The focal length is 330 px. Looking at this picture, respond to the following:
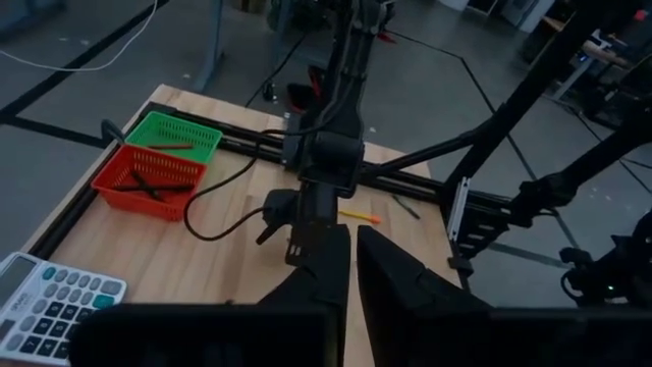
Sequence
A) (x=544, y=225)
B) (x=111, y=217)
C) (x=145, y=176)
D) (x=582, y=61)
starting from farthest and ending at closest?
1. (x=582, y=61)
2. (x=544, y=225)
3. (x=145, y=176)
4. (x=111, y=217)

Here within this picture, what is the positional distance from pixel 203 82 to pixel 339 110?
2.175 meters

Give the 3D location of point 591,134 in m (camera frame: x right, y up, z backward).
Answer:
(3.511, 0.699, -4.353)

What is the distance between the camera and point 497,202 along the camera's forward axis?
2.971 feet

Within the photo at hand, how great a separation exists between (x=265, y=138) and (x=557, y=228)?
2648mm

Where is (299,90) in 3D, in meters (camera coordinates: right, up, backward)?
(-0.217, 0.716, -2.456)

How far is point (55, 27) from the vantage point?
7.495ft

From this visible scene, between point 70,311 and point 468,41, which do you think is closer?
point 70,311

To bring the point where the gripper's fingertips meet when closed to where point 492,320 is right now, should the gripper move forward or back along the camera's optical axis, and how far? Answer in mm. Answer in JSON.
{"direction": "back", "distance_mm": 72}

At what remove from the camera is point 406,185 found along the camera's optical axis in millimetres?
857

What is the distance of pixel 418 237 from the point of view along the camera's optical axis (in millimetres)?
755

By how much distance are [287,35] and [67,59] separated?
4.808 ft

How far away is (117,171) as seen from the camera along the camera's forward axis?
578mm

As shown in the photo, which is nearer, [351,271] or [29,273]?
[29,273]

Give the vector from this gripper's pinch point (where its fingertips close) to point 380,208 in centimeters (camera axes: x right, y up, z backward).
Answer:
(11.3, -3.3, -67.1)

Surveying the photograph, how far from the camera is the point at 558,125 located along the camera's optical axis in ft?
13.712

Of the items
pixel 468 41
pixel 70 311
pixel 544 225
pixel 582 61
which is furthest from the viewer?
pixel 468 41

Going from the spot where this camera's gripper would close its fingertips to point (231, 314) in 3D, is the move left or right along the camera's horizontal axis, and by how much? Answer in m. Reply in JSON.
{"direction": "left", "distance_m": 0.021}

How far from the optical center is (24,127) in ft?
5.394

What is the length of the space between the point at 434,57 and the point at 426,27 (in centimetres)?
129.1

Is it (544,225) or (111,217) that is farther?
(544,225)

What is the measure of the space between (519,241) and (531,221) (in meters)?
1.621

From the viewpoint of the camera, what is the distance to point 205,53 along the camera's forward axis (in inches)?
104.99

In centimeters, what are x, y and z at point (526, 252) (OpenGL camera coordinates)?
(134.6, -44.7, -222.6)

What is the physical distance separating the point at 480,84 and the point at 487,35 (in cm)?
236.6

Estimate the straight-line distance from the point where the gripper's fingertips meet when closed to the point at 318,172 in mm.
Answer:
341

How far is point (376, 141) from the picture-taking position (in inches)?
101.33
